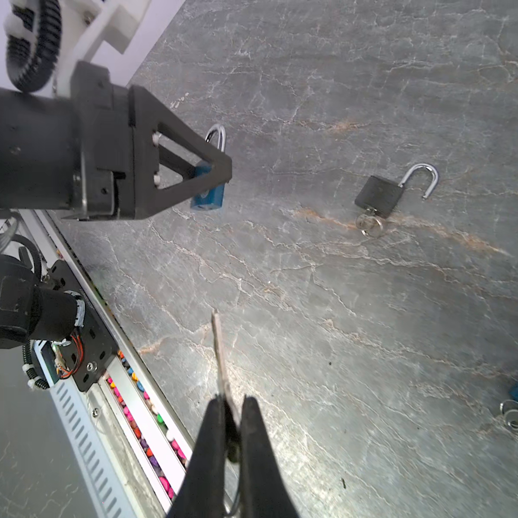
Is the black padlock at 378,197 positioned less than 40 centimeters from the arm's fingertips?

yep

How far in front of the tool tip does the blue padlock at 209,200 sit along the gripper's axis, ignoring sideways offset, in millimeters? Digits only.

148

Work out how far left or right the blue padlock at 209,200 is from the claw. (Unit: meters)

left 0.012

